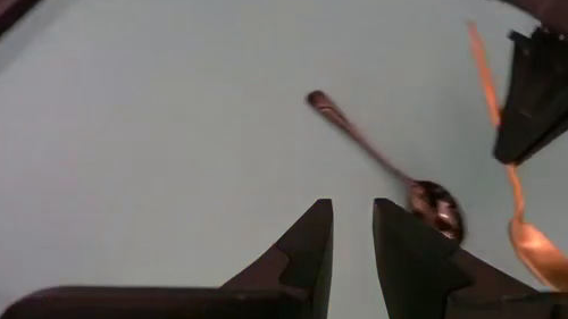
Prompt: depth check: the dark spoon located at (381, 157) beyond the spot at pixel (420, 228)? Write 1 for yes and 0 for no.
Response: 1

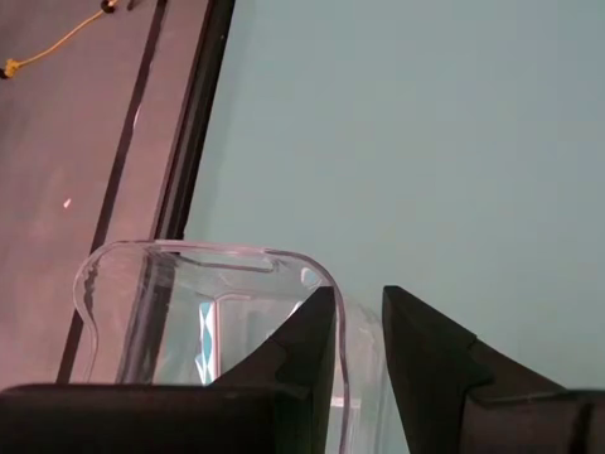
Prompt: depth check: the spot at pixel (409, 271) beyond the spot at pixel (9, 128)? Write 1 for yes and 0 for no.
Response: 0

